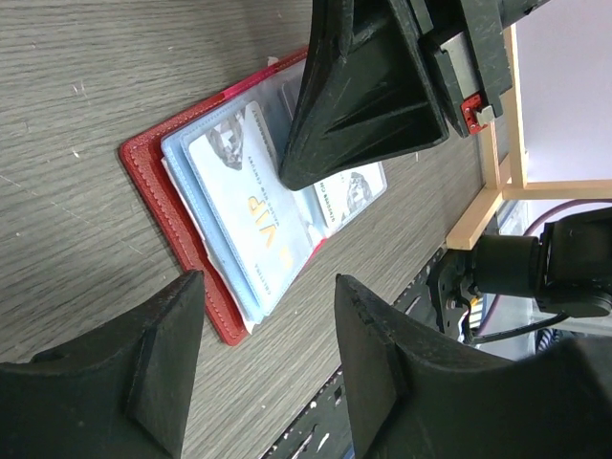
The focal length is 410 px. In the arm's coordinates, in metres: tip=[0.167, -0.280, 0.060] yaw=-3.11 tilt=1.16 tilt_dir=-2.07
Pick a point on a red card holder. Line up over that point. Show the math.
Red card holder: pixel (142, 153)
Spot straight below the gripper: (188, 275)
Gap right in the picture ≈ -0.026 m
Gap up in the picture ≈ 0.049 m
Picture right, in the arm's axes = (cos(yaw), sin(yaw)) = (cos(-3.11), sin(-3.11)) = (-1.000, -0.032)
Picture up, in the arm's axes = (-sin(yaw), cos(yaw)) = (0.032, -1.000)
Move = gap right × picture right + gap up × picture up = -0.026 × (-1.000, -0.032) + 0.049 × (0.032, -1.000) = (0.028, -0.048) m
New position = tip + move = (0.167, -0.280) + (0.028, -0.048) = (0.195, -0.328) m
Distance to move = √(0.028² + (-0.048)²) = 0.056 m
Lined up to begin with (within 0.02 m)? 0.056 ≥ 0.02, so no
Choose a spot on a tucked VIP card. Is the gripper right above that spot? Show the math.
Tucked VIP card: pixel (231, 153)
Spot straight below the gripper: (188, 275)
Gap right in the picture ≈ 0.014 m
Gap up in the picture ≈ 0.055 m
Picture right, in the arm's axes = (cos(yaw), sin(yaw)) = (cos(-3.11), sin(-3.11)) = (-1.000, -0.032)
Picture up, in the arm's axes = (-sin(yaw), cos(yaw)) = (0.032, -1.000)
Move = gap right × picture right + gap up × picture up = 0.014 × (-1.000, -0.032) + 0.055 × (0.032, -1.000) = (-0.012, -0.055) m
New position = tip + move = (0.167, -0.280) + (-0.012, -0.055) = (0.155, -0.335) m
Distance to move = √((-0.012)² + (-0.055)²) = 0.056 m
Lined up (within 0.02 m)? 0.056 ≥ 0.02, so no
